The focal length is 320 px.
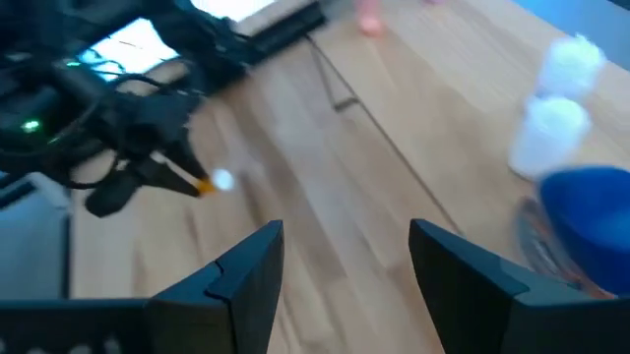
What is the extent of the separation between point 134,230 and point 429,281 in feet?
1.792

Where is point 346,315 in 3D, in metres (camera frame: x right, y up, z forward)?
(0.029, -0.164, 0.376)

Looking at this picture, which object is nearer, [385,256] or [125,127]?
[125,127]

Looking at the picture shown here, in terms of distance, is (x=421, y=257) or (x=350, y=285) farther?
(x=350, y=285)

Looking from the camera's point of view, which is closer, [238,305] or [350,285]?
[238,305]

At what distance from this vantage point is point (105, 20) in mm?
772

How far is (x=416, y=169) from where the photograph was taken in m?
0.278

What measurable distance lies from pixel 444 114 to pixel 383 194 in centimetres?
16.4

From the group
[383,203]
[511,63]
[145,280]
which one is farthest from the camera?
[145,280]

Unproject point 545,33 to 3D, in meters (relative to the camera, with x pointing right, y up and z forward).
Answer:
(0.217, 0.138, 0.305)

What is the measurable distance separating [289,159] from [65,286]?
41.0 cm

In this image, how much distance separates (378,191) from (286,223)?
135mm

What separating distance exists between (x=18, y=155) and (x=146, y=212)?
290 mm

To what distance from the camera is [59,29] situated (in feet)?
0.894

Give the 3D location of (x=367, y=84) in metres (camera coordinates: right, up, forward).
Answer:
(0.049, 0.098, 0.337)

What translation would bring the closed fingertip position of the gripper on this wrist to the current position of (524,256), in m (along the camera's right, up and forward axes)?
(0.126, -0.035, 0.104)

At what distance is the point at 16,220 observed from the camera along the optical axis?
603 mm

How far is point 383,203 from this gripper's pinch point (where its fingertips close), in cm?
32.7

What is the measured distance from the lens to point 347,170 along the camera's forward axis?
0.465 metres

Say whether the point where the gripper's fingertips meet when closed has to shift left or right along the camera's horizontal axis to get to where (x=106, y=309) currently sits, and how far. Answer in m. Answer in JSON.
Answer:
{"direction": "left", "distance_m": 0.034}

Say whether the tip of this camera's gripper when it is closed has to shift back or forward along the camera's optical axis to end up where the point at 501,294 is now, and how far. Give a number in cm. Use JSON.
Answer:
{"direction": "back", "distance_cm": 4.8}

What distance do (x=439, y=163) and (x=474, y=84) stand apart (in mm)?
92

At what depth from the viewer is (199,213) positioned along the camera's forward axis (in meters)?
0.498

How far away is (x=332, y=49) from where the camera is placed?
1.236 feet

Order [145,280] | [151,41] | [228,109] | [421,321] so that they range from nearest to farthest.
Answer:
[421,321]
[145,280]
[228,109]
[151,41]

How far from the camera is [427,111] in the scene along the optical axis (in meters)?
0.301

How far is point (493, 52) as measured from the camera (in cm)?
31.2
